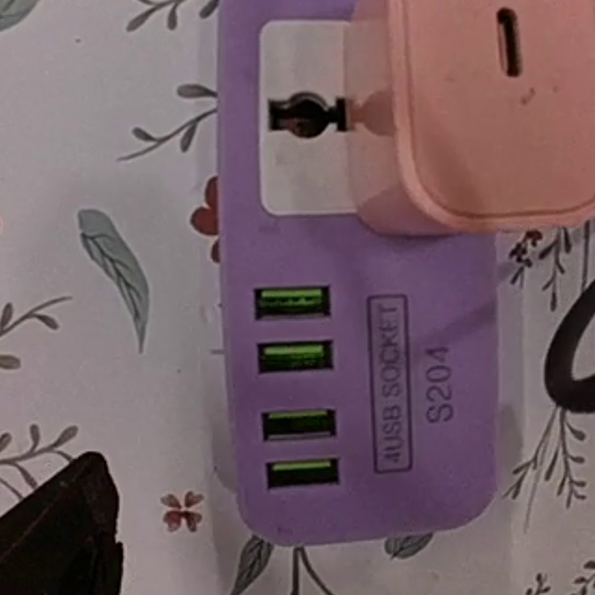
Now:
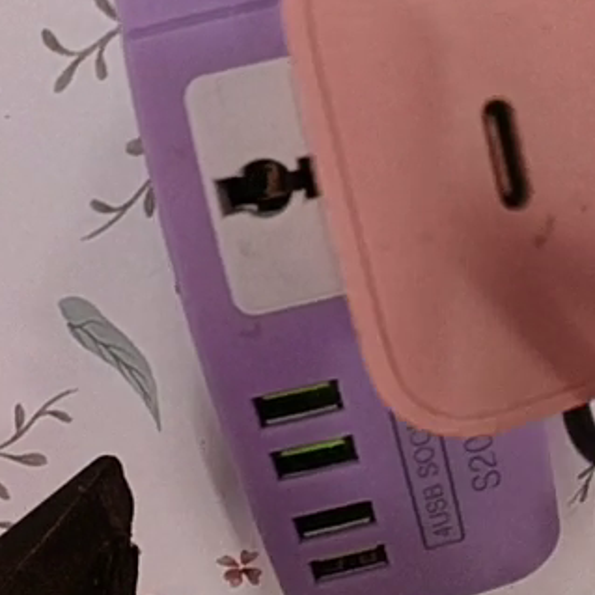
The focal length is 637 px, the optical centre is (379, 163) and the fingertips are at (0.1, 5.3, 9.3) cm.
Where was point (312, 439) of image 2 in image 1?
[296, 337]
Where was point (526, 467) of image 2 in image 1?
[476, 409]
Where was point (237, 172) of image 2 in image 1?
[288, 98]
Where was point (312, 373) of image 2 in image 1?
[310, 277]
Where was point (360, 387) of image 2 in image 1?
[348, 297]
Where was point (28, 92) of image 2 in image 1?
[102, 25]
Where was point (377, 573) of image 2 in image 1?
[326, 488]
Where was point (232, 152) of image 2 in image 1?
[287, 82]
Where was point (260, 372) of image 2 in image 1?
[268, 266]
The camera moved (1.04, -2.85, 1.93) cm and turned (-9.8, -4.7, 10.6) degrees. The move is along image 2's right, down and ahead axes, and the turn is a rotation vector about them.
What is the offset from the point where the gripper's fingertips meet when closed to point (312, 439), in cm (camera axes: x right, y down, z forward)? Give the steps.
Match in image 1: (296, 337)
Lens distortion: significant, but it mostly cancels in the depth
Without the rotation = (296, 337) rotated by (9.8, 4.7, -10.6) degrees = (373, 231)
Disparity in y = 231 - 439 = -208 px
Pixels from centre = 231 - 163 = 68 px
Depth = (focal length * move down - pixels from centre * move ahead) / disparity = (637 * (-2.85) - 68 * 1.93) / (-208) = (-1815.45 - 131.24) / (-208) = -1946.69 / (-208) = 9.4 cm
Right of the camera ≈ -1.1 cm
Down from the camera ≈ 4.4 cm
From the fingertips = (right, down, depth) - fingertips = (-1.1, 4.4, 9.4) - (0.1, 5.3, 9.3) = (-1.2, -0.9, 0.1) cm
Is that point where the fingertips would close? yes
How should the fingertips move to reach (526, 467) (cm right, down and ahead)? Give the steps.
Match in image 1: (476, 409)
Lens distortion: too large to triangulate
Estimated depth ≈ 9.3 cm
Right of the camera ≈ 2.4 cm
Down from the camera ≈ 4.9 cm
From the fingertips = (right, down, depth) - fingertips = (2.4, 4.9, 9.3) - (0.1, 5.3, 9.3) = (2.3, -0.4, 0.0) cm
Is that point where the fingertips would close? maybe
